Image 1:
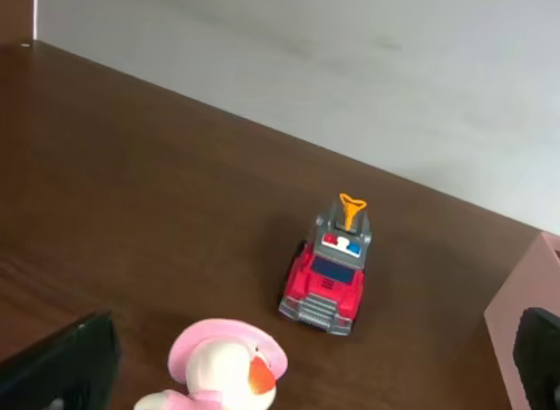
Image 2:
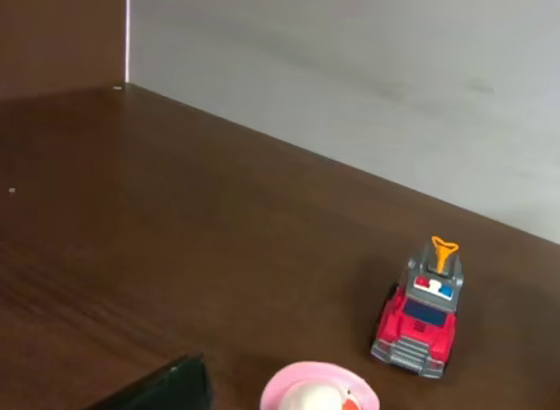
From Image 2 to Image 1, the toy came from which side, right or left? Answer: Right.
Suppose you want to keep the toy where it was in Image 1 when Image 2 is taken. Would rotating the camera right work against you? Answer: No.
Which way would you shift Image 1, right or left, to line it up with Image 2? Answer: Right.
